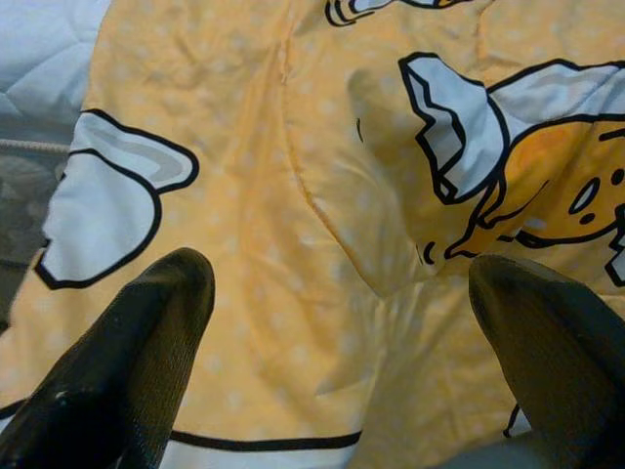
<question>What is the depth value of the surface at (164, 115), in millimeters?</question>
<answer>334 mm</answer>
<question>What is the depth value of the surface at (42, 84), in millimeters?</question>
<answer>373 mm</answer>
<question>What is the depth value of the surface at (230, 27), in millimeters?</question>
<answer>338 mm</answer>
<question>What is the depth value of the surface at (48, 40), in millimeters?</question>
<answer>380 mm</answer>
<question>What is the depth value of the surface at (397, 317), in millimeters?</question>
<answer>327 mm</answer>
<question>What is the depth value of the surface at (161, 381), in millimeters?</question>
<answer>71 mm</answer>
